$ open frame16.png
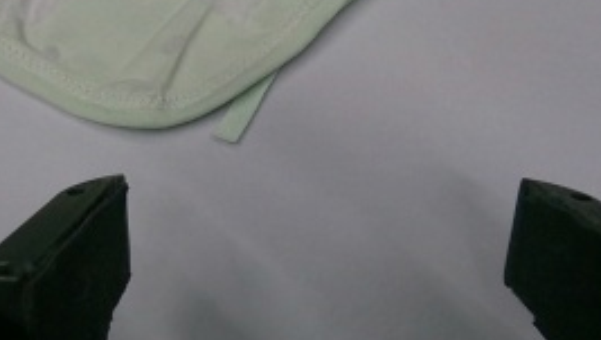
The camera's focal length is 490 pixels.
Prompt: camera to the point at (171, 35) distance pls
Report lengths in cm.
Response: 15.0

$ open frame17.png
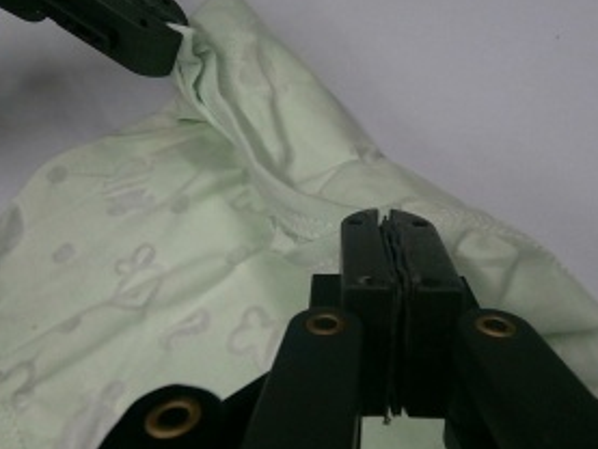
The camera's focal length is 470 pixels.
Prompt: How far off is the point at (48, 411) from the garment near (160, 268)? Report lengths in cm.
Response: 5.6

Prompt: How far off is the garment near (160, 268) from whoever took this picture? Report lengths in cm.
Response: 17.6

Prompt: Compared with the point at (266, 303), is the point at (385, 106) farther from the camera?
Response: Yep

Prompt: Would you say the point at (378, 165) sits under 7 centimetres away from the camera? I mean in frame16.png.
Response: Nope

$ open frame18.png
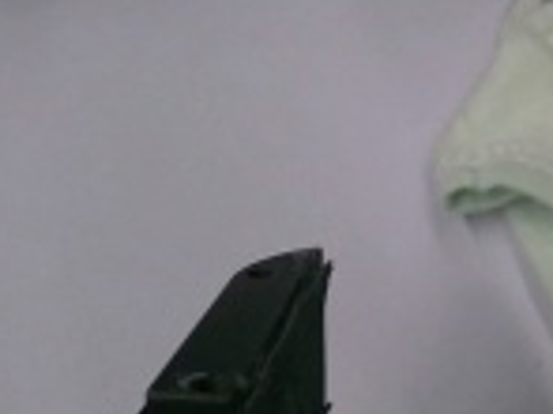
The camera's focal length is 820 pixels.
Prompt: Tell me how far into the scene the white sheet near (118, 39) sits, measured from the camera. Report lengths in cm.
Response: 20.9

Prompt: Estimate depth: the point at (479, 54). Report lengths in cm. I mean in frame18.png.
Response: 16.3

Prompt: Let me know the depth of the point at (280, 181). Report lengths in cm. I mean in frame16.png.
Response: 13.0

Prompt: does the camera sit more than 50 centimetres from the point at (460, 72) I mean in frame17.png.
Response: Nope

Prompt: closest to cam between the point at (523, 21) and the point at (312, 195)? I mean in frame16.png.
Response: point at (312, 195)

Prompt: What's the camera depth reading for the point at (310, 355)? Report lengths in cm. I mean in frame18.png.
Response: 9.3

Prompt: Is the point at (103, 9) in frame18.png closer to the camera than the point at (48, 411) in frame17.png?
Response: Nope

